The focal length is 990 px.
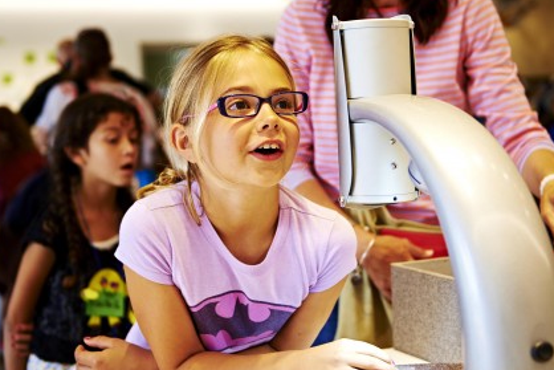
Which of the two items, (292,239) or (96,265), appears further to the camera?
(96,265)

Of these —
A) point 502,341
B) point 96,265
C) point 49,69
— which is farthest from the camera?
point 49,69

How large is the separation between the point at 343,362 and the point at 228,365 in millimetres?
163

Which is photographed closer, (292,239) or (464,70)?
(292,239)

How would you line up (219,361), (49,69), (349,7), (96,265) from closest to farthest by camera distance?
(219,361) → (349,7) → (96,265) → (49,69)

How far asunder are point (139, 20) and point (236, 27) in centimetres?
93

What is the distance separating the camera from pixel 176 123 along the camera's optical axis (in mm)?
1202

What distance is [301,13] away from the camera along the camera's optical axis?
5.48ft

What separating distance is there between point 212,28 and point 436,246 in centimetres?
780

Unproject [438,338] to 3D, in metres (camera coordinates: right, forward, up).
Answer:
(0.20, 1.25, -0.19)

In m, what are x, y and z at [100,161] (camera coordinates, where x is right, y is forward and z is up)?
(-0.42, 2.35, 0.06)

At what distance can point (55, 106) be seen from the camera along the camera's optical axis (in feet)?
14.4

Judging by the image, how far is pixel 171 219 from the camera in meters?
1.17

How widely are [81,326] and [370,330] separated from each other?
2.54 ft

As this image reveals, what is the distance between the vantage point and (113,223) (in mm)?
2312

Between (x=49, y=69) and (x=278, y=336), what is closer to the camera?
(x=278, y=336)

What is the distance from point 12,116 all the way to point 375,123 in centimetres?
372

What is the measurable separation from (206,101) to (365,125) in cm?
25

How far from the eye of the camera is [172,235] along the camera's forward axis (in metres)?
1.16

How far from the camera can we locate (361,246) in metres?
1.55

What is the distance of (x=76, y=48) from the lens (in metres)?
4.15

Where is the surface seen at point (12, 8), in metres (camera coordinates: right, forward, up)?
(-2.27, 8.50, 1.51)

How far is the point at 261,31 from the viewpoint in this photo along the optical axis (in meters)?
9.32
